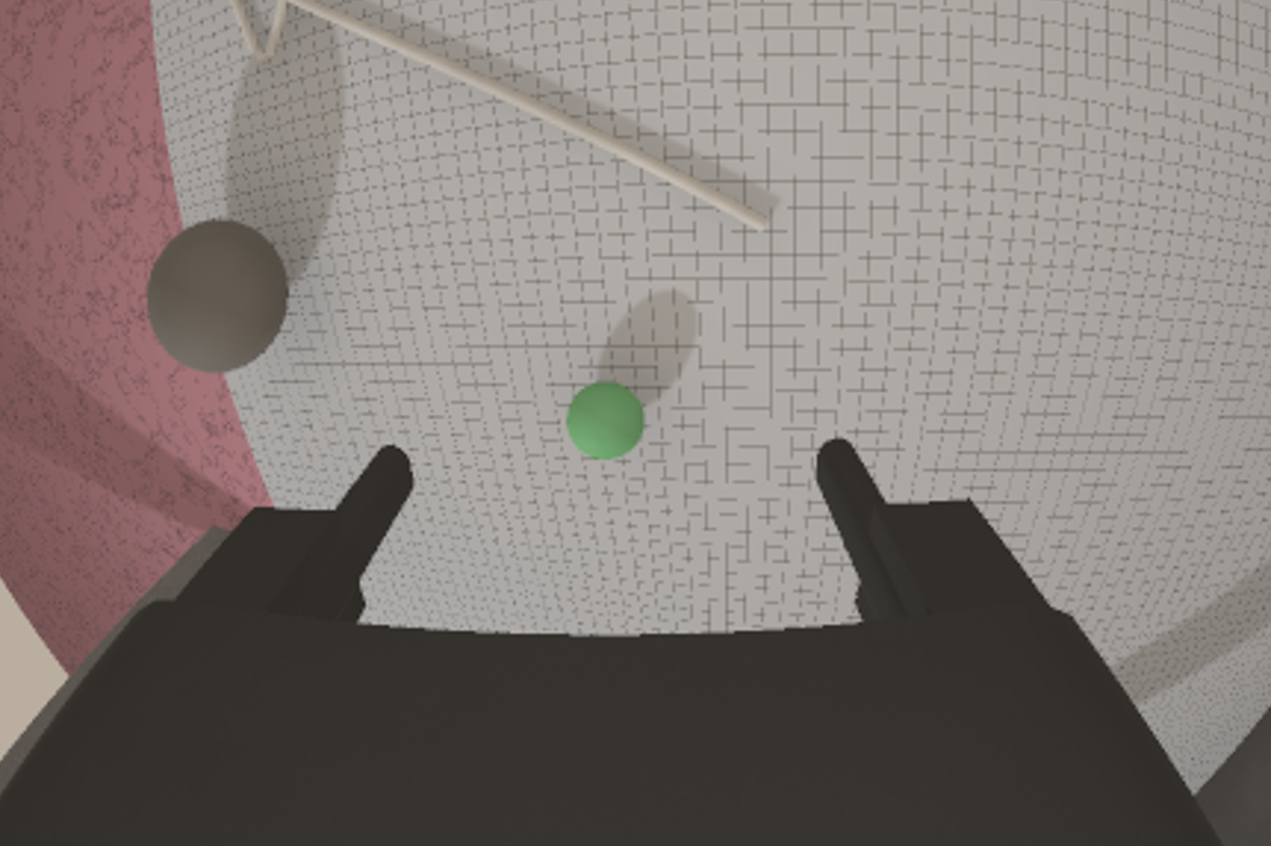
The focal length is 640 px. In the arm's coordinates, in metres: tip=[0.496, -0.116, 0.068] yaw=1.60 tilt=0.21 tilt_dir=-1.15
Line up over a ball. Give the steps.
Ball: at (606, 420)
Where the gripper would land: (679, 310)
Gap right in the image: about -0.022 m
Gap up in the image: about -0.031 m
Image right, in the arm's axes = (cos(yaw), sin(yaw)) = (cos(1.60), sin(1.60)) = (-0.029, 1.000)
Image up, in the arm's axes = (-sin(yaw), cos(yaw)) = (-1.000, -0.029)
Move = gap right * image right + gap up * image up = -0.022 * (-0.029, 1.000) + (-0.031) * (-1.000, -0.029) = (0.032, -0.021) m
Target = tip + move = (0.496, -0.116) + (0.032, -0.021) = (0.528, -0.137) m
Length of the move = sqrt(0.032^2 + (-0.021)^2) = 0.038 m
Lined up already (within 0.02 m)? 0.038 >= 0.02, so no
